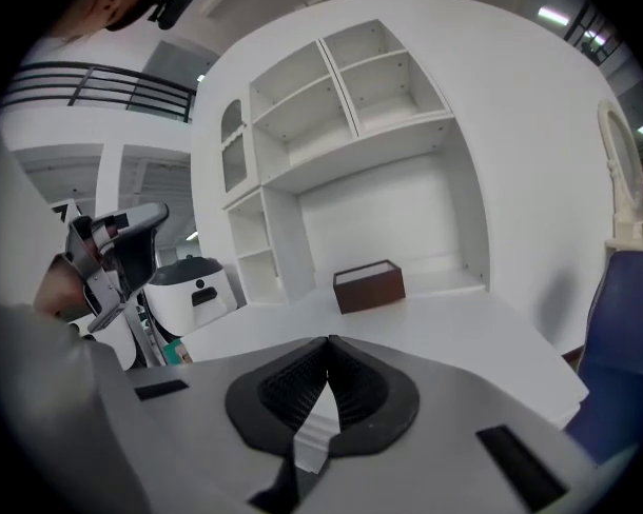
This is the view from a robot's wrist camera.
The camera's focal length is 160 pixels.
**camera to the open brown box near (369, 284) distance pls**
419 millimetres

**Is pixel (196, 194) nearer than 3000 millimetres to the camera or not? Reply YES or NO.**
YES

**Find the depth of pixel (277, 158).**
673 millimetres

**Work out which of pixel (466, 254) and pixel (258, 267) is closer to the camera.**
Pixel (466, 254)

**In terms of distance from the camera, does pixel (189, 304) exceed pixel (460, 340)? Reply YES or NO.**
YES

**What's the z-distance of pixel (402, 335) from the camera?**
294 millimetres

